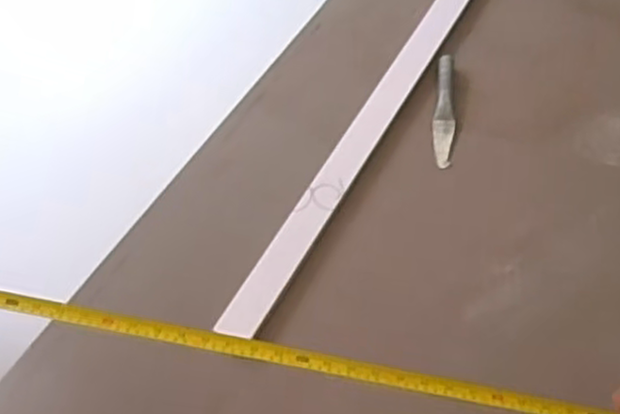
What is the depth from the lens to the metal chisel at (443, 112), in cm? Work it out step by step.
Edges: (444, 54), (443, 169)
True size across the line of sight ≈ 18.4 cm
Size in the image = √((444 - 443)² + (169 - 54)²) = 115 px
Focal length ≈ 690 px
Depth = focal length × true size / size in the image = 690 × 18.4 / 115 = 110.4 cm
